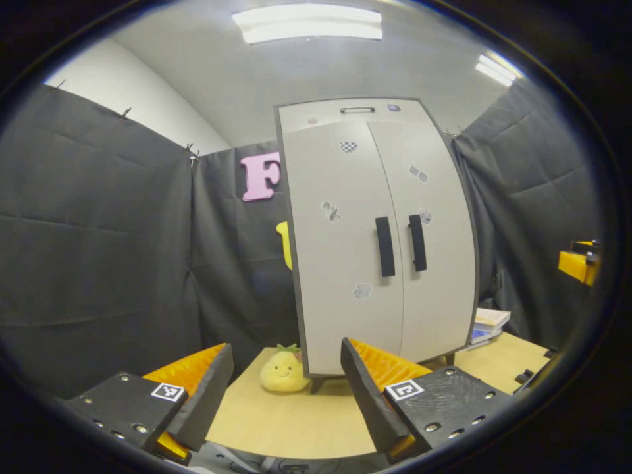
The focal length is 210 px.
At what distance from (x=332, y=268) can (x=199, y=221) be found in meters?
1.04

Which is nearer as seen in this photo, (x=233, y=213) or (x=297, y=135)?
(x=297, y=135)

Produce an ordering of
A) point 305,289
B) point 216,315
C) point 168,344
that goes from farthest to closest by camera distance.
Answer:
1. point 216,315
2. point 168,344
3. point 305,289

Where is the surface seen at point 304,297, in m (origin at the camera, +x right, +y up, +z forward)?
(-0.027, -0.178, 0.520)

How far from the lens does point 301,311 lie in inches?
20.30

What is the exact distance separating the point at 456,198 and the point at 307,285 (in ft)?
1.74

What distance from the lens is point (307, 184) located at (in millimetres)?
559

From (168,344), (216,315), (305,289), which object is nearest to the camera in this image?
(305,289)

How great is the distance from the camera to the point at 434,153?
0.55 meters

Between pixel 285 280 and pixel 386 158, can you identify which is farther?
pixel 285 280

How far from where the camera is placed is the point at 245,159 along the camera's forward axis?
1301 mm

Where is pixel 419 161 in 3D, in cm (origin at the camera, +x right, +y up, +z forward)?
(31.7, 25.2, 54.2)

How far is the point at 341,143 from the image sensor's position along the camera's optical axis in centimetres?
55.8

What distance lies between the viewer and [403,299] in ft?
1.59

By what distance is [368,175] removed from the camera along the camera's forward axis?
21.06 inches

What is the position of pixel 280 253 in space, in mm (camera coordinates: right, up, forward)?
(-200, -109, 1185)

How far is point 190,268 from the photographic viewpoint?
3.654ft

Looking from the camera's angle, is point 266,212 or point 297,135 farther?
point 266,212

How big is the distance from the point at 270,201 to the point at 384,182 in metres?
0.85

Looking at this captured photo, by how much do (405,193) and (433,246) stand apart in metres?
0.18

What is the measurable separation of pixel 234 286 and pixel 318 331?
2.642 feet

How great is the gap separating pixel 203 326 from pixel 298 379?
30.93 inches

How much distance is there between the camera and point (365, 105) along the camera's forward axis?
63.2 cm
